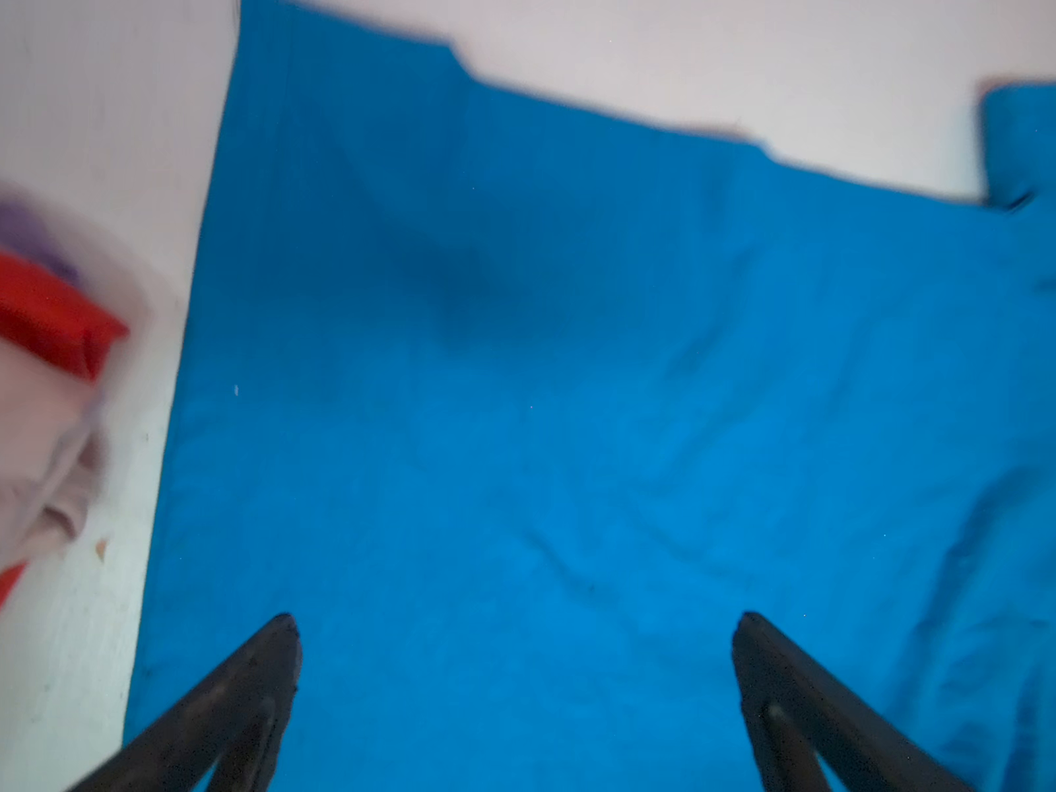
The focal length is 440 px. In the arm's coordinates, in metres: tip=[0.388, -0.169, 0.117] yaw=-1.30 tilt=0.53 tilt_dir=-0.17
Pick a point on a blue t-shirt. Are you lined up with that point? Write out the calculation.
Blue t-shirt: pixel (563, 411)
Going straight down, the gripper lands at: (452, 518)
Error right in the image ≈ 0.049 m
Error up in the image ≈ 0.043 m
Image right, in the arm's axes = (cos(yaw), sin(yaw)) = (cos(-1.30), sin(-1.30)) = (0.267, -0.964)
Image up, in the arm's axes = (-sin(yaw), cos(yaw)) = (0.964, 0.267)
Move = error right · image right + error up · image up = 0.049 · (0.267, -0.964) + 0.043 · (0.964, 0.267) = (0.055, -0.036) m
Target = tip + move = (0.388, -0.169) + (0.055, -0.036) = (0.443, -0.205) m
Distance to move = √(0.055² + (-0.036)²) = 0.066 m
Lined up (within 0.02 m)? 0.066 ≥ 0.02, so no
